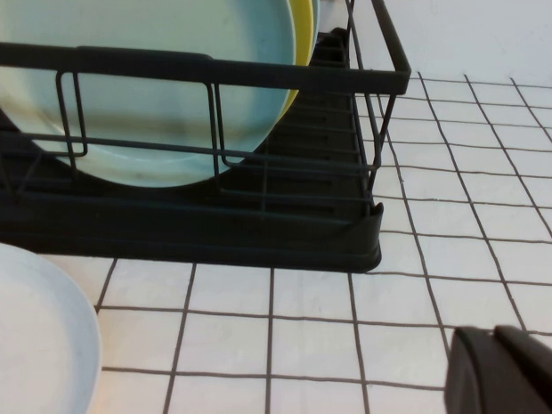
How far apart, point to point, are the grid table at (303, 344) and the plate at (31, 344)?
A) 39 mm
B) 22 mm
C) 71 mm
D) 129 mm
D)
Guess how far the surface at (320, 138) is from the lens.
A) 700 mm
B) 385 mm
B)
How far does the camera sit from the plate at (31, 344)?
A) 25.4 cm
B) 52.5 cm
A)
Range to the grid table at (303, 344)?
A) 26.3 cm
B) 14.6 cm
A)
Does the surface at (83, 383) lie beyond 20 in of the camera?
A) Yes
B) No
B)
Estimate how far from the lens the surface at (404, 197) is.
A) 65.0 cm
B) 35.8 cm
B)
